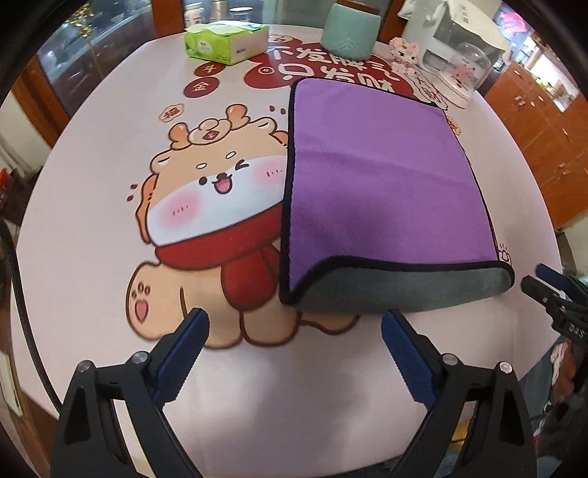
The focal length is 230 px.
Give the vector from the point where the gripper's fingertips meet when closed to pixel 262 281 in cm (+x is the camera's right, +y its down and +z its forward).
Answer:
(-2.4, -0.9, 4.9)

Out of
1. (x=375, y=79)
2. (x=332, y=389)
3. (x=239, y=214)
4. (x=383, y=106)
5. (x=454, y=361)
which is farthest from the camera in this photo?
(x=375, y=79)

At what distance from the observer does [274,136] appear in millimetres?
229

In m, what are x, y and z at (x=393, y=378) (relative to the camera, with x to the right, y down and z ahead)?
(0.090, 0.115, 0.163)

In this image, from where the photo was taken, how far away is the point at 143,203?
18.8cm

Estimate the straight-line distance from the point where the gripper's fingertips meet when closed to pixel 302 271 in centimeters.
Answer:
5.3

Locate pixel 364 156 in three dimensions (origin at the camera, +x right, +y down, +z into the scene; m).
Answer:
(0.080, -0.103, 0.229)

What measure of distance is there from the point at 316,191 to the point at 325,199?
11mm

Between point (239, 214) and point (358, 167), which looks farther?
point (358, 167)

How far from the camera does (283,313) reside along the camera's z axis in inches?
6.81

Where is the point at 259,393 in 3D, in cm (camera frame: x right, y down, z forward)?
(-2.6, 11.3, 15.0)

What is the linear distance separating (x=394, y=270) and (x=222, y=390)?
17.3 centimetres

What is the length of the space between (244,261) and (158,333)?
0.097 m

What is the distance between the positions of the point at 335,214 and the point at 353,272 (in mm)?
59

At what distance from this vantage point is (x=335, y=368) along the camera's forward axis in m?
0.163

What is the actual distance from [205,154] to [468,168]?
37.5cm

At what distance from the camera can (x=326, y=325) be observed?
17.3 cm

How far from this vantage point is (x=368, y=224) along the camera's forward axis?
0.201 m

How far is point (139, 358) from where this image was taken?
0.064 m

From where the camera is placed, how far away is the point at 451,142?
0.900 ft

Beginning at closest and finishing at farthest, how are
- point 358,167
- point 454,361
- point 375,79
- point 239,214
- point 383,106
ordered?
point 454,361 → point 239,214 → point 358,167 → point 383,106 → point 375,79

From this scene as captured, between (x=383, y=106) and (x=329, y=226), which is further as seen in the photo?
(x=383, y=106)

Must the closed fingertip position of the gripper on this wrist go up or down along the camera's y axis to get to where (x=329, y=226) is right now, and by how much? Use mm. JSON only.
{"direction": "up", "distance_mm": 54}

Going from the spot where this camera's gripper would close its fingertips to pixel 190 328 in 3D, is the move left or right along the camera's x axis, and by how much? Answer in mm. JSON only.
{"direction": "left", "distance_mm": 46}

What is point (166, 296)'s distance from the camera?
165mm

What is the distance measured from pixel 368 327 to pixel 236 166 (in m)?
0.195

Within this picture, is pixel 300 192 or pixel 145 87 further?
pixel 145 87
